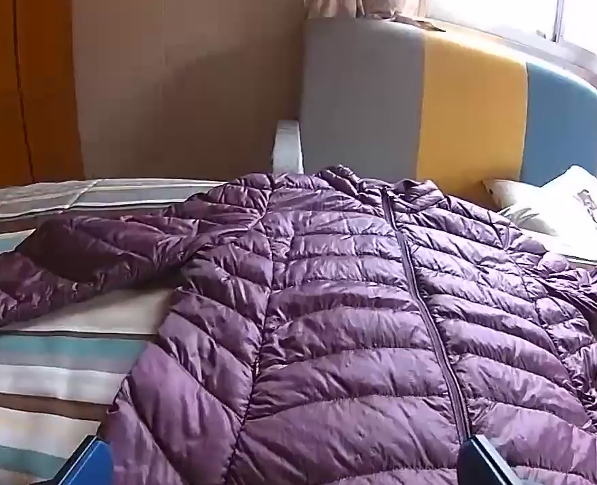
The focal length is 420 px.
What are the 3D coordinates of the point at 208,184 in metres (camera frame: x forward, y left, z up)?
(0.641, 0.138, 0.094)

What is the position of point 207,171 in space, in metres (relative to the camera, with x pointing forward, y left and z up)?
(1.630, 0.358, 0.289)

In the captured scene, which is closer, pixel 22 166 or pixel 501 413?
pixel 501 413

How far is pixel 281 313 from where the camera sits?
32.6cm

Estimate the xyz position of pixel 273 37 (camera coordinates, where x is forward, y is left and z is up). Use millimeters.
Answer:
(1392, 80, 753)

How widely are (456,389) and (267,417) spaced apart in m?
0.132

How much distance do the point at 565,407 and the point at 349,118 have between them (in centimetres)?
107.3

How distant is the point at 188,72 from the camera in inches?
57.67

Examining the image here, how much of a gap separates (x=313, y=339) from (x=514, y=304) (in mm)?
231

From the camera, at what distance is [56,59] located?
1.302 meters

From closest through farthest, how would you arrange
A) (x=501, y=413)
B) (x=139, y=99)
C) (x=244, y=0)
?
(x=501, y=413)
(x=244, y=0)
(x=139, y=99)

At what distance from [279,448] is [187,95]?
1.520m

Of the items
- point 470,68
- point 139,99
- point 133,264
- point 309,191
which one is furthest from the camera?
point 139,99

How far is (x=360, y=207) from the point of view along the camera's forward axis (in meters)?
0.532

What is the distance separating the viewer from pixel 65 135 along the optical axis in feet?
4.776

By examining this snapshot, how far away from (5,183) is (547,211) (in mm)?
1566

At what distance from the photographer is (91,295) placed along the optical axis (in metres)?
0.364

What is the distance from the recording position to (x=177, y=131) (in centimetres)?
156.5

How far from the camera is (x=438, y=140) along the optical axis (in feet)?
3.979

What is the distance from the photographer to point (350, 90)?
1.187 metres

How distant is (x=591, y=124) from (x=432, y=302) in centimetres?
134.3

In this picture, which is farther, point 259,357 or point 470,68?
point 470,68

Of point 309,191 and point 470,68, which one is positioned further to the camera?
point 470,68
